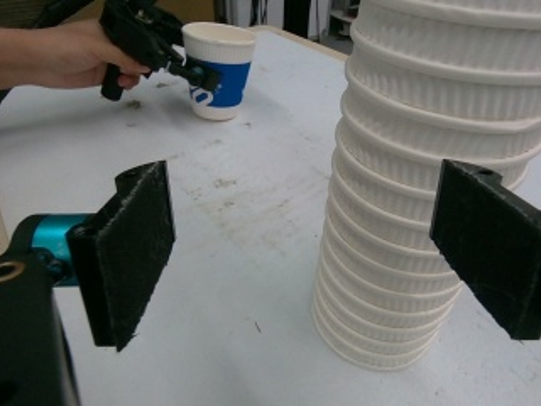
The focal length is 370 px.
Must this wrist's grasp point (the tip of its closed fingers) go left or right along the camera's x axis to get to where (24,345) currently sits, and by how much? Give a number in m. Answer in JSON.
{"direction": "left", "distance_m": 0.044}

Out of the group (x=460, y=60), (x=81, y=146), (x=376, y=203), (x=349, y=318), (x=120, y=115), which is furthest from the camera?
(x=120, y=115)

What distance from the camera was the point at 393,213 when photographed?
0.470 ft

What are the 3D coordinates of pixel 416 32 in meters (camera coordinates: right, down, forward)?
(0.043, -0.049, 0.106)

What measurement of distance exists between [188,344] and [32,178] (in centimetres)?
24.4

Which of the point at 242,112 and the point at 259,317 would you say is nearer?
the point at 259,317

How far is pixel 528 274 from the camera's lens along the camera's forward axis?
0.073m

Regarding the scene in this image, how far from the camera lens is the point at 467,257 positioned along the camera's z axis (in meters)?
0.092

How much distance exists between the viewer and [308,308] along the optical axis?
9.71 inches

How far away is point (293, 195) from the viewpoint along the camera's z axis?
13.25 inches

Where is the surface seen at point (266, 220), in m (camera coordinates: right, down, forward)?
(-0.003, 0.015, 0.310)

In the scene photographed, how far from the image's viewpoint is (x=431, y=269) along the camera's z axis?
15.6 cm

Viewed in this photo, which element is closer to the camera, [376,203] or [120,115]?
[376,203]

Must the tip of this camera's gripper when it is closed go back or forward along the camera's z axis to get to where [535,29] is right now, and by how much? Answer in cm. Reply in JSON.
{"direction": "back", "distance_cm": 1.8}

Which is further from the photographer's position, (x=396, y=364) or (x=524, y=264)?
(x=396, y=364)

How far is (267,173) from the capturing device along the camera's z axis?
362mm

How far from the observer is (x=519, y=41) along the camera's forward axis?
9.7 centimetres

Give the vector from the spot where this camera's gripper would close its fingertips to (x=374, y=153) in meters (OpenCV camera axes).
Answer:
(0.029, -0.025, 0.023)

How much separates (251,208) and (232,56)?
0.574 feet

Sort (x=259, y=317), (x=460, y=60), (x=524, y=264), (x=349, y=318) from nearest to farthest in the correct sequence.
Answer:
(x=524, y=264) < (x=460, y=60) < (x=349, y=318) < (x=259, y=317)

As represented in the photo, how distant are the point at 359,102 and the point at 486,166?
0.048m

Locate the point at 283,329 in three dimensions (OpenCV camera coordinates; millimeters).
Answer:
(8, 81, 235)

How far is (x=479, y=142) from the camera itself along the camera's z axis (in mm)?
117

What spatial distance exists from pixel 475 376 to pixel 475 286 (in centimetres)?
16.3

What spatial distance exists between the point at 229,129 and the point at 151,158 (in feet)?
0.316

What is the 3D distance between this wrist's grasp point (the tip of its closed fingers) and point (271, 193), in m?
0.226

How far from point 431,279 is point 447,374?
0.303 ft
